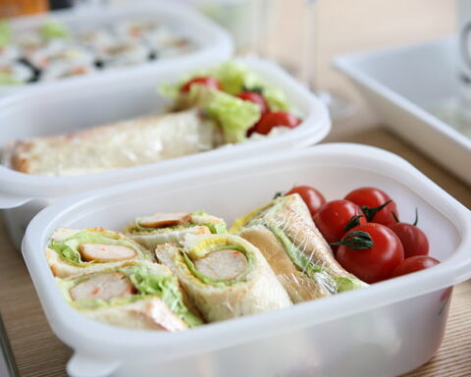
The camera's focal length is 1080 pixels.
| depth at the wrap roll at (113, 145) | 0.628 m. |
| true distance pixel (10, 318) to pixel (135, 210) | 0.085 m. |
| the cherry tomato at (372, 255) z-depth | 0.490 m. |
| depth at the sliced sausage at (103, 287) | 0.461 m. |
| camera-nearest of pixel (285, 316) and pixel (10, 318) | Pixel (285, 316). |
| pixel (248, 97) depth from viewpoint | 0.666 m. |
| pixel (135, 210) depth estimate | 0.541 m. |
